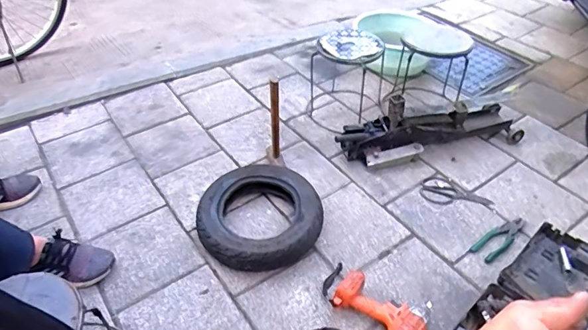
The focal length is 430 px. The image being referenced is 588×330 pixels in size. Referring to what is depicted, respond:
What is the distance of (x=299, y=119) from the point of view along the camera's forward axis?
60.22 inches

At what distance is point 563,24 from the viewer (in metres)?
2.005

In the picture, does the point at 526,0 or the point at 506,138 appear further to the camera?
the point at 526,0

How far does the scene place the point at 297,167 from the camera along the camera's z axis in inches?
53.36

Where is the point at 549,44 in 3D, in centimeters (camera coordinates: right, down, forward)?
(112.2, -53.0, 187.8)

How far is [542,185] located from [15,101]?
1.793m

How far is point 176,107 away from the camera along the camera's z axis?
1536 mm

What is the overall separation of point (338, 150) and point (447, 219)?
16.34 inches

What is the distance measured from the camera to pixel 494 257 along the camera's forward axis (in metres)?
1.099

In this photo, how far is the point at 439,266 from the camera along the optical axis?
1.095 metres

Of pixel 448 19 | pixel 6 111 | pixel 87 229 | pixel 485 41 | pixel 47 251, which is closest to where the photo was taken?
pixel 47 251

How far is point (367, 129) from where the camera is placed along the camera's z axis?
130.9 centimetres

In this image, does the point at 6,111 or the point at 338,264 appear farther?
the point at 6,111

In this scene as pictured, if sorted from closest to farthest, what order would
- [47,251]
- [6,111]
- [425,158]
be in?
[47,251], [425,158], [6,111]

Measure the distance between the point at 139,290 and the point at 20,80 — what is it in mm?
1135

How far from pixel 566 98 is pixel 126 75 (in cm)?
169.1

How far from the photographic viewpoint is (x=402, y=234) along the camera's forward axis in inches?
45.46

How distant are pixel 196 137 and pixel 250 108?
249 millimetres

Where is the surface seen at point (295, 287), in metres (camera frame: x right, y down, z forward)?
(0.004, 0.305, 1.060)

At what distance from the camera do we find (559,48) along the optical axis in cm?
186.5

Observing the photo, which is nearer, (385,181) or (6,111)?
(385,181)

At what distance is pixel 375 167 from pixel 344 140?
130 mm

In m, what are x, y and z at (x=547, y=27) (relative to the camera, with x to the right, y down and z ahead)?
(1.185, -0.645, 1.999)
